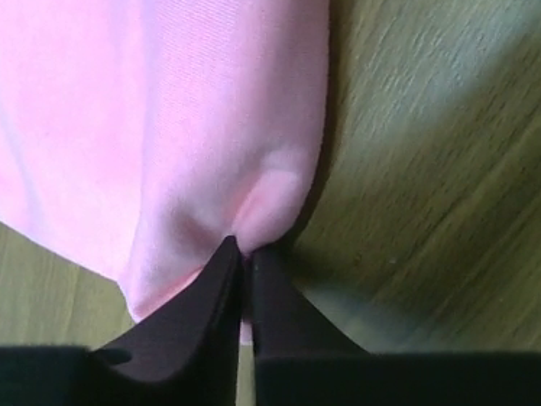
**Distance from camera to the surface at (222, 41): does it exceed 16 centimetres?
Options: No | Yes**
No

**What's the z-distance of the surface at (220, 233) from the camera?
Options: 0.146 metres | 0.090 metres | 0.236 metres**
0.146 metres

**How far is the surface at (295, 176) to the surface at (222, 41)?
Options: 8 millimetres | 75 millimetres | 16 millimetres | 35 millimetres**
35 millimetres

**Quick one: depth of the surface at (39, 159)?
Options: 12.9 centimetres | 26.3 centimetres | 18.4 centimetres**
18.4 centimetres

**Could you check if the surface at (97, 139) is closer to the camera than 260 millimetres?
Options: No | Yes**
Yes

